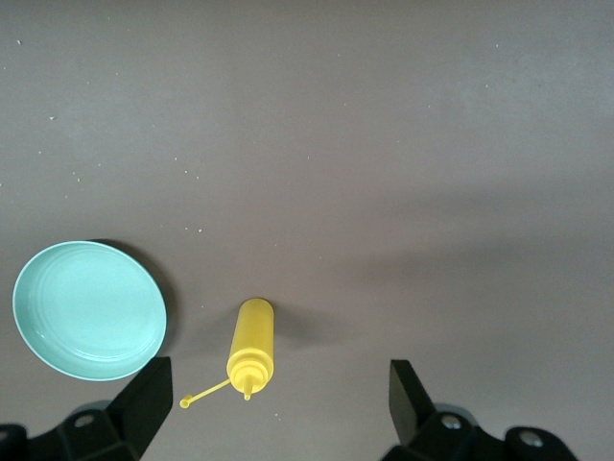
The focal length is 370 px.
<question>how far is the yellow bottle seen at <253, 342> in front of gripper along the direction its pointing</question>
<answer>21.2 centimetres</answer>
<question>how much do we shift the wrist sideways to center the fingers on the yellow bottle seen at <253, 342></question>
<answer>Left: 4.5 centimetres</answer>
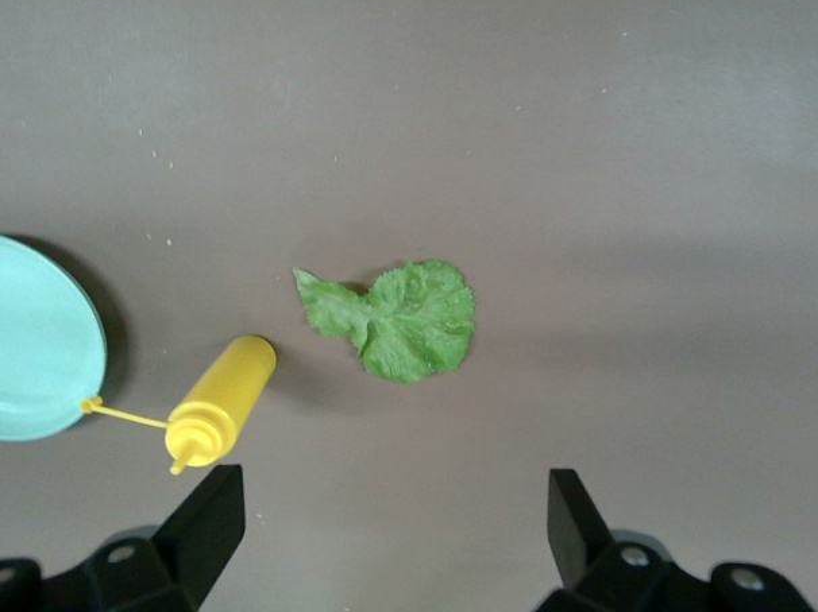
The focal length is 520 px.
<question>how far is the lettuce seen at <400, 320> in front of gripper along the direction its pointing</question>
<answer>31.1 centimetres</answer>
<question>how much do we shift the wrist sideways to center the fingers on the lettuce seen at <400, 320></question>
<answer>Left: 1.8 centimetres</answer>
